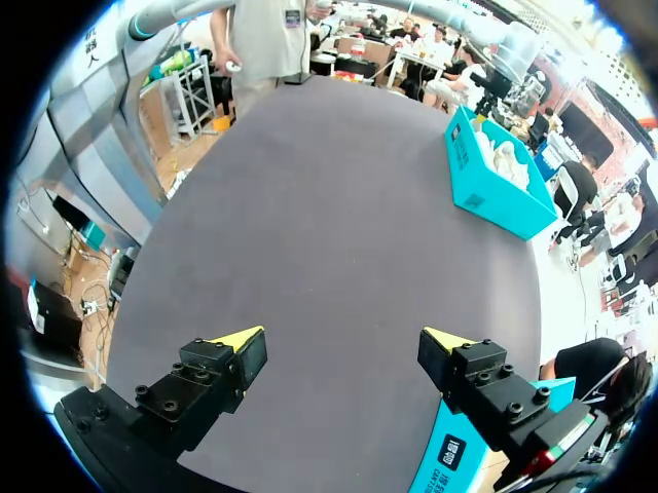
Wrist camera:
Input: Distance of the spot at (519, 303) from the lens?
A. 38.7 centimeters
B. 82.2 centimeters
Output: A
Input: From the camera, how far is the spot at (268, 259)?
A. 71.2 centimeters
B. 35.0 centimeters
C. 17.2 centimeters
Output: B
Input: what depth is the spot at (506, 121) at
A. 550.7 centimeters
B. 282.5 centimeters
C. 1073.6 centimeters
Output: B
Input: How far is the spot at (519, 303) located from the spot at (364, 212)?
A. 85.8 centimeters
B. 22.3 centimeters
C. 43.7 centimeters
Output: C
